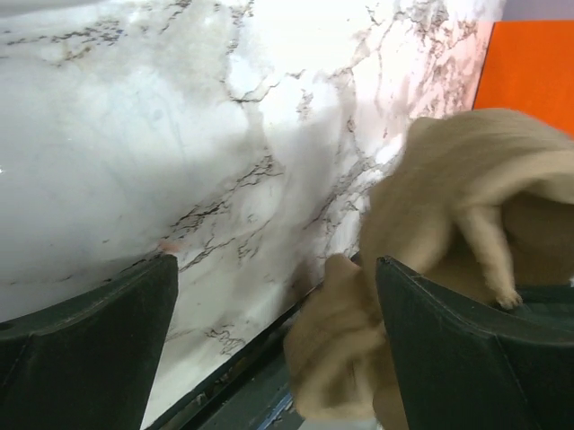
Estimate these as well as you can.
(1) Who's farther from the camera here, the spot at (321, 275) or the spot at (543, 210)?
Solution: The spot at (321, 275)
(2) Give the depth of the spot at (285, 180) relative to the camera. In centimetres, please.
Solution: Approx. 20 cm
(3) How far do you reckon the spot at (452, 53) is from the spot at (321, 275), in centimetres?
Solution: Approx. 30 cm
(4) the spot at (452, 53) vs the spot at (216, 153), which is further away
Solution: The spot at (452, 53)
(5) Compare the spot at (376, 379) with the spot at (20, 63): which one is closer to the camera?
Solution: The spot at (20, 63)
